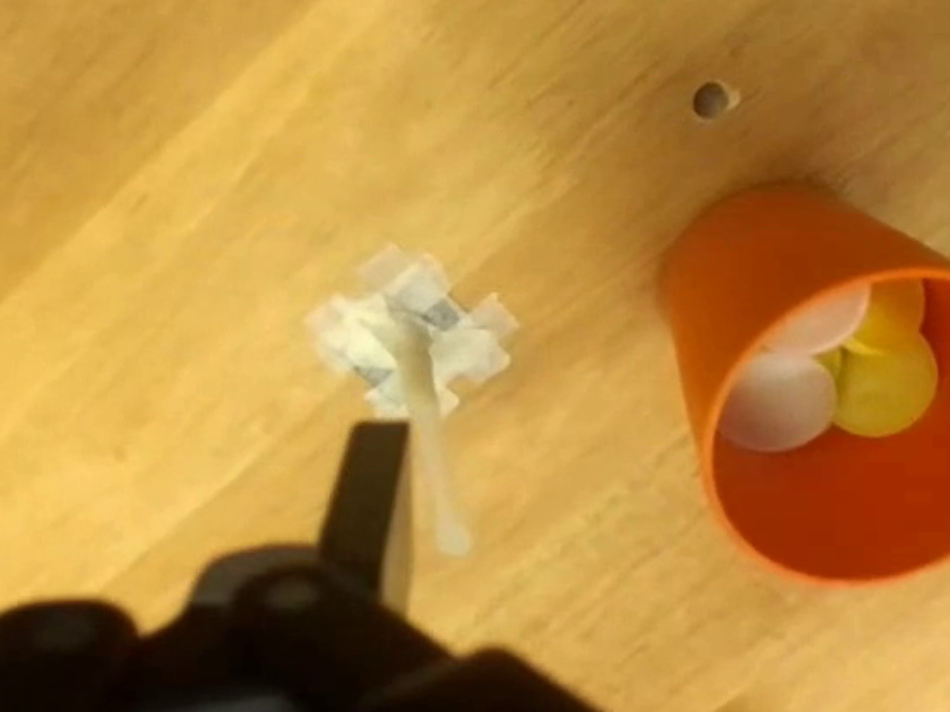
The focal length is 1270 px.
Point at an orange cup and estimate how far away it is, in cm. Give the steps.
Position in the image: (853, 511)
Opposite edges: (825, 192), (911, 571)
Span in pixels = sqrt((911 - 825)^2 + (571 - 192)^2) = 389 px
Real span: about 9.1 cm
Depth = focal length * real span / span in pixels = 1270 * 9.1 / 389 = 29.7 cm
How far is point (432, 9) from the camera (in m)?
0.303
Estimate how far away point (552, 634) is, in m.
0.388
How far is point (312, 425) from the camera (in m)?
0.348
